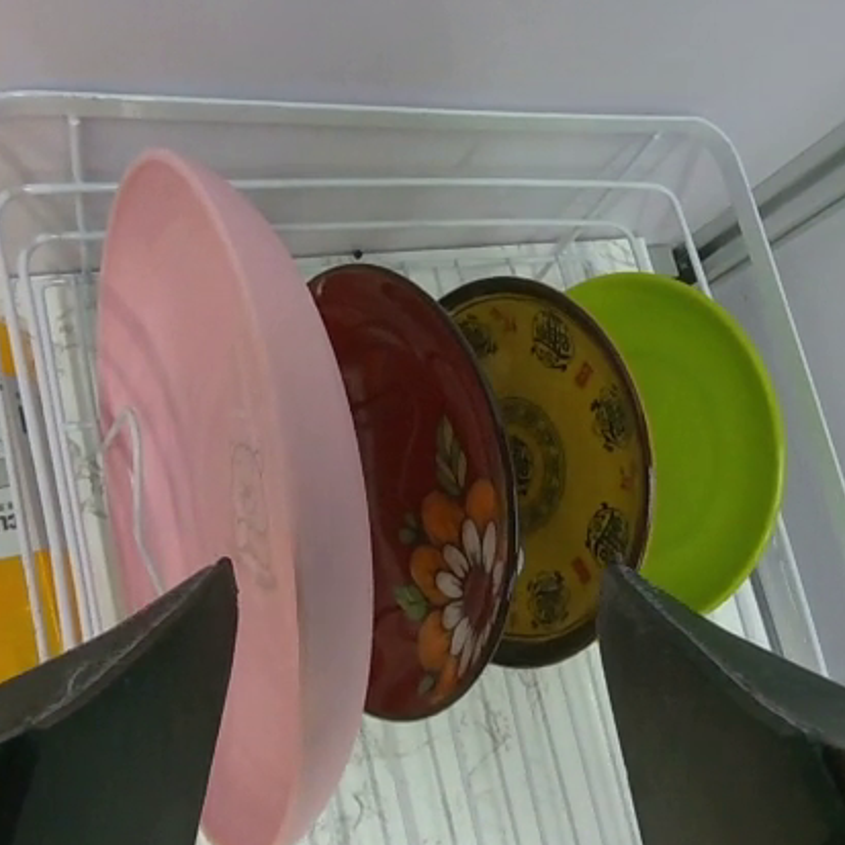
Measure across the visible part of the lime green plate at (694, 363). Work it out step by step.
Actual span ≈ 12.5 cm
Edge pixels: (654, 275), (735, 588)
Span in the image = sqrt((735 - 654)^2 + (588 - 275)^2) = 323 px
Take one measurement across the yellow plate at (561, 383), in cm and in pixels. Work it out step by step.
Actual span ≈ 13.3 cm
Edge pixels: (532, 281), (585, 645)
Span in the image = sqrt((585 - 532)^2 + (645 - 281)^2) = 368 px
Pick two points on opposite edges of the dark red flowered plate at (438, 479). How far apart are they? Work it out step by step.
Actual span ≈ 13.4 cm
Edge pixels: (397, 275), (453, 701)
Span in the image = sqrt((453 - 397)^2 + (701 - 275)^2) = 430 px
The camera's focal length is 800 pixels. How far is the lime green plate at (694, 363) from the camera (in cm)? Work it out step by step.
Distance from the camera = focal length * actual span / span in the image = 800 * 12.5 / 323 = 31.0 cm
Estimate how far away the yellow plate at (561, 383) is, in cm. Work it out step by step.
Distance from the camera = focal length * actual span / span in the image = 800 * 13.3 / 368 = 28.9 cm
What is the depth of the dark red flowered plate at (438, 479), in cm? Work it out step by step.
Distance from the camera = focal length * actual span / span in the image = 800 * 13.4 / 430 = 24.9 cm
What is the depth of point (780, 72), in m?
0.337
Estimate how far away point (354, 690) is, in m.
0.161
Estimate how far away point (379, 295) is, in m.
0.256
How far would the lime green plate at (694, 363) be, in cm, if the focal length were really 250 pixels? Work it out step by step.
Distance from the camera = focal length * actual span / span in the image = 250 * 12.5 / 323 = 9.7 cm
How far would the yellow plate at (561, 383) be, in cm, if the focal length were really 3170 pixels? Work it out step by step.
Distance from the camera = focal length * actual span / span in the image = 3170 * 13.3 / 368 = 114.6 cm
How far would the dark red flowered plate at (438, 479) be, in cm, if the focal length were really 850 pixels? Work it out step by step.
Distance from the camera = focal length * actual span / span in the image = 850 * 13.4 / 430 = 26.5 cm
